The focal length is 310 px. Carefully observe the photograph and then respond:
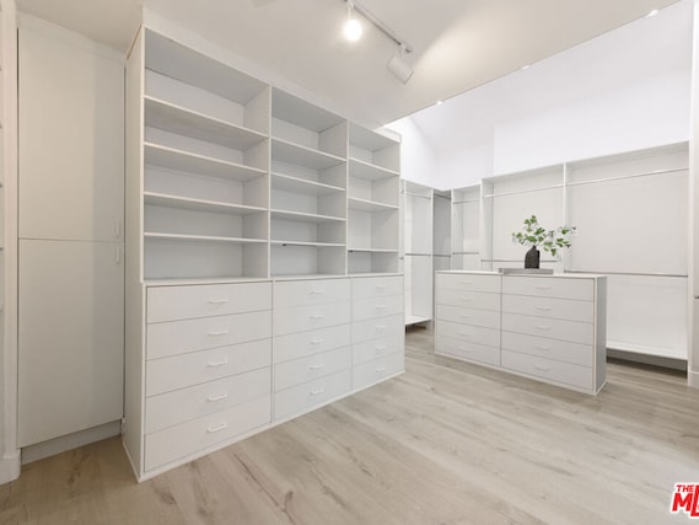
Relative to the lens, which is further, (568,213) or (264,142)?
(568,213)

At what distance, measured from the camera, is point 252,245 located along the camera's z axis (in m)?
2.24

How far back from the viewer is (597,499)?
148 cm

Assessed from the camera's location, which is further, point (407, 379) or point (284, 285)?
point (407, 379)

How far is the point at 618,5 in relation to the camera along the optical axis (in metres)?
1.68

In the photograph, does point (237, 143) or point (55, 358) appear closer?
point (55, 358)

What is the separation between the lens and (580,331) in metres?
2.68

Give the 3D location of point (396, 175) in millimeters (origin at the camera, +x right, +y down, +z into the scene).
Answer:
(453, -866, 3140)

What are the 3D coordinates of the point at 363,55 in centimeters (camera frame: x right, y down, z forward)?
(8, -135, 205)

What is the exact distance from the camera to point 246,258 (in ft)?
7.63

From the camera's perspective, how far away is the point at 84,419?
5.84 feet

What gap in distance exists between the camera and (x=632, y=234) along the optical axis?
3522mm

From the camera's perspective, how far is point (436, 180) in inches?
214

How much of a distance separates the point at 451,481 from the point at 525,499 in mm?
315

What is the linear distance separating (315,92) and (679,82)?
12.1 ft

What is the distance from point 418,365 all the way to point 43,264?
3088mm

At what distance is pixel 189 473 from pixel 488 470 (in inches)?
60.8

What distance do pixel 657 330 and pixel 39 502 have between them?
502 centimetres

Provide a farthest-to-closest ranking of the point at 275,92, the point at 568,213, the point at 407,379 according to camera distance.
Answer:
the point at 568,213
the point at 407,379
the point at 275,92

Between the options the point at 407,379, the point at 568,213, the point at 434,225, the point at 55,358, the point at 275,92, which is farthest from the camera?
the point at 434,225

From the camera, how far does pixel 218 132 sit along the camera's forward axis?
203 centimetres

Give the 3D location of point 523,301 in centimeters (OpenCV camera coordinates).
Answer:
(162, 37, 300)

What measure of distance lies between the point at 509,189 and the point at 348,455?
4.04 m
